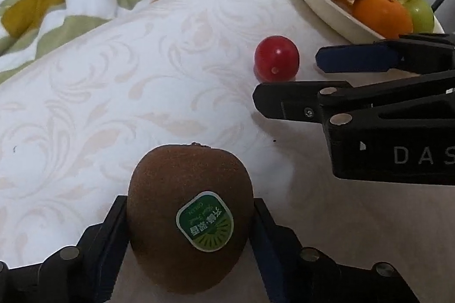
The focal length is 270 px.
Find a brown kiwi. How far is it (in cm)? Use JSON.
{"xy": [187, 216], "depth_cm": 8.8}
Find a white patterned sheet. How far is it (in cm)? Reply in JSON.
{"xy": [88, 86], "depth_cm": 16.1}
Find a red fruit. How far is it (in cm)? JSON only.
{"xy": [276, 57], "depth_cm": 14.6}
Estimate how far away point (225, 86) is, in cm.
16.4
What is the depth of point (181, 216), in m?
0.088
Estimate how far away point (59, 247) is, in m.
0.115
